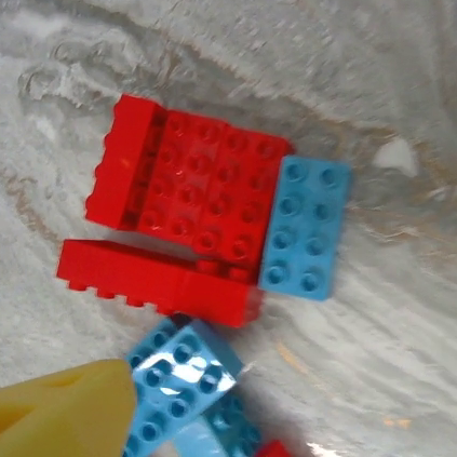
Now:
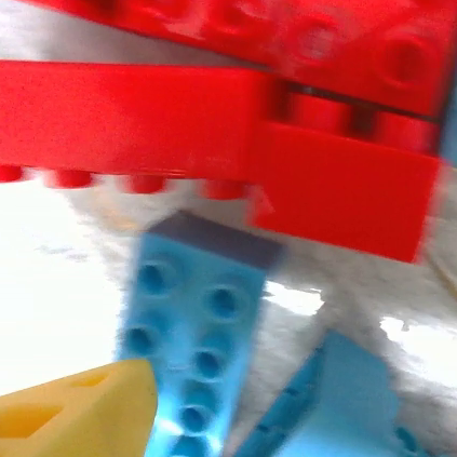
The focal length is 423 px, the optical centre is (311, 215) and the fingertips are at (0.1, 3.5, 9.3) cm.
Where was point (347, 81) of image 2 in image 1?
[220, 254]
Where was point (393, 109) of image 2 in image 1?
[237, 266]
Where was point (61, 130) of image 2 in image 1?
[102, 272]
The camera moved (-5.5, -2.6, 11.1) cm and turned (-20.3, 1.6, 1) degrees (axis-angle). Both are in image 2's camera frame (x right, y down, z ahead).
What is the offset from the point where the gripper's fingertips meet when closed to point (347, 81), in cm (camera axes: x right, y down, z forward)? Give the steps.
Match in image 1: (220, 254)
Lens distortion: small
With the camera's turn undone = (220, 254) rotated by (20.3, -1.6, -1) degrees = (204, 103)
Disparity in x = 204 - 347 = -143 px
Pixels from centre = 204 - 311 = -107 px
Depth = (focal length × move right - pixels from centre × move ahead) / disparity = (423 × (-5.5) - (-107) × 11.1) / (-143) = (-2326.5 - (-1187.7)) / (-143) = -1138.8 / (-143) = 8.0 cm
Right of the camera = (x - centre x) × depth / focal length = (347 - 311) × 8.0 / 423 = 0.7 cm
Down from the camera = (y - centre y) × depth / focal length = (81 - 215) × 8.0 / 423 = -2.5 cm
Offset = (right, down, depth) - fingertips = (0.7, -2.5, 8.0) - (0.1, 3.5, 9.3) = (0.6, -6.0, -1.3) cm
Would closing now pinch that exact spot? no
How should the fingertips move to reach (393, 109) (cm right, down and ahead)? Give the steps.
Match in image 1: (237, 266)
Lens distortion: small
With the camera's turn undone = (237, 266) rotated by (20.3, -1.6, -1) degrees = (223, 115)
Disparity in x = 223 - 393 = -170 px
Pixels from centre = 223 - 311 = -88 px
Depth = (focal length × move right - pixels from centre × move ahead) / disparity = (423 × (-5.5) - (-88) × 11.1) / (-170) = (-2326.5 - (-976.8)) / (-170) = -1349.7 / (-170) = 7.9 cm
Right of the camera = (x - centre x) × depth / focal length = (393 - 311) × 7.9 / 423 = 1.5 cm
Down from the camera = (y - centre y) × depth / focal length = (109 - 215) × 7.9 / 423 = -2.0 cm
Offset = (right, down, depth) - fingertips = (1.5, -2.0, 7.9) - (0.1, 3.5, 9.3) = (1.4, -5.5, -1.4) cm
Would closing now pinch that exact spot? no
